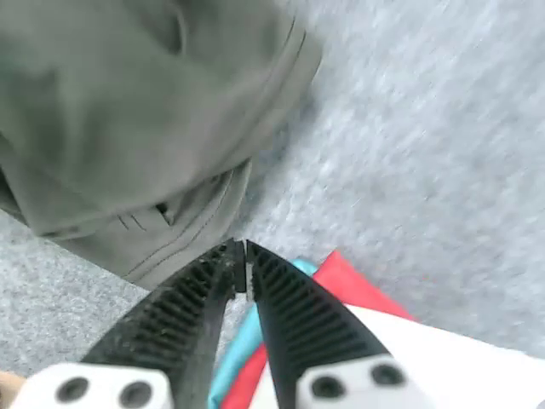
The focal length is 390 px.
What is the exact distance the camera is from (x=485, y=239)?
0.853 feet

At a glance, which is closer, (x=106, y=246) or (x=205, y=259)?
(x=205, y=259)

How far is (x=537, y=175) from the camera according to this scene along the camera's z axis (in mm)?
254

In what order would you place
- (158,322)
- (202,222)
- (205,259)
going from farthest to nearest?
(202,222) → (205,259) → (158,322)

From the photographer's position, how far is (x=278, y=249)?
0.766 ft

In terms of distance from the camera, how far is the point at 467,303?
10.49 inches

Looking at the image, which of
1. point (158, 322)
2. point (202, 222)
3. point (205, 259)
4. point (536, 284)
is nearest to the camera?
point (158, 322)

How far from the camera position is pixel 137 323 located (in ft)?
0.304

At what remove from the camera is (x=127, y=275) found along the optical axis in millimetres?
224

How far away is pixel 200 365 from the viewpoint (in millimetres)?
94

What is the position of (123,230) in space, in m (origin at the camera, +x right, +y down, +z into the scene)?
(-0.079, 0.017, 0.214)

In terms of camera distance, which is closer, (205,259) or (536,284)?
(205,259)

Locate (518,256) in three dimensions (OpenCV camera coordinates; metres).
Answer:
(0.173, 0.040, 0.268)

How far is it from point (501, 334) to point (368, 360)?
25.2 cm

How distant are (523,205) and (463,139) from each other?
6.7 centimetres

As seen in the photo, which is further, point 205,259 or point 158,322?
point 205,259

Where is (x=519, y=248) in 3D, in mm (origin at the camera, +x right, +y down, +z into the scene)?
(173, 34, 266)

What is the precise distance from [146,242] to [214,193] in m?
0.047

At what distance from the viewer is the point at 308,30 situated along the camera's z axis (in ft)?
0.677

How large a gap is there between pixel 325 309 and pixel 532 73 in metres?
0.223

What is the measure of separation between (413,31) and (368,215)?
0.107 m

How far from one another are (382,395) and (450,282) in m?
0.216

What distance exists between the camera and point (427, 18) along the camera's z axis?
0.214 meters
